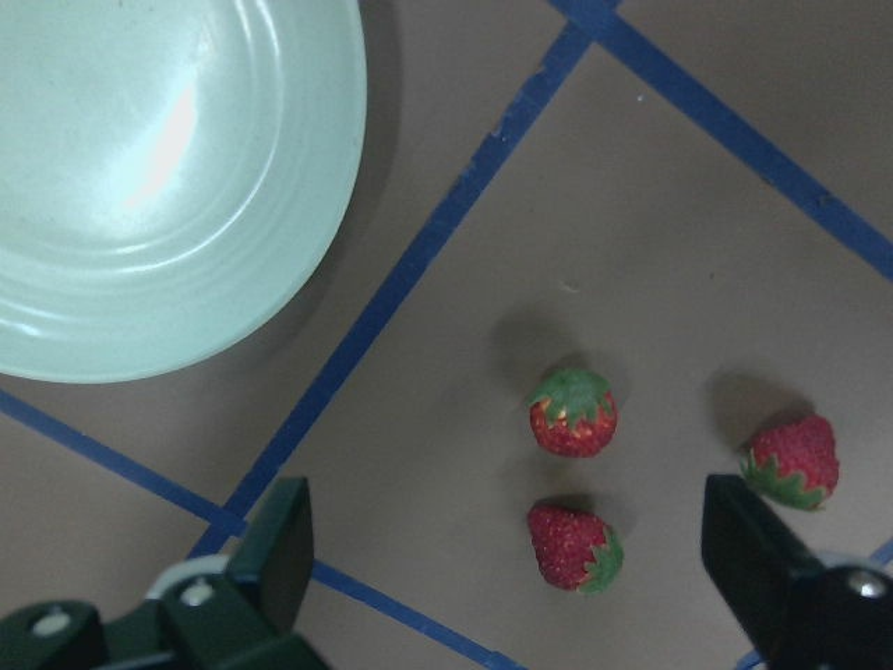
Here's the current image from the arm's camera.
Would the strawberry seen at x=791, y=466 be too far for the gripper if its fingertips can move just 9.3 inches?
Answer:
No.
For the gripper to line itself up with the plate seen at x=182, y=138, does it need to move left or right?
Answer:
left
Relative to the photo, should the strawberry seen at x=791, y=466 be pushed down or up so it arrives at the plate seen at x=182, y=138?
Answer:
up
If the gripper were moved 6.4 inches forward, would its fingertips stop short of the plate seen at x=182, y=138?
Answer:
No.
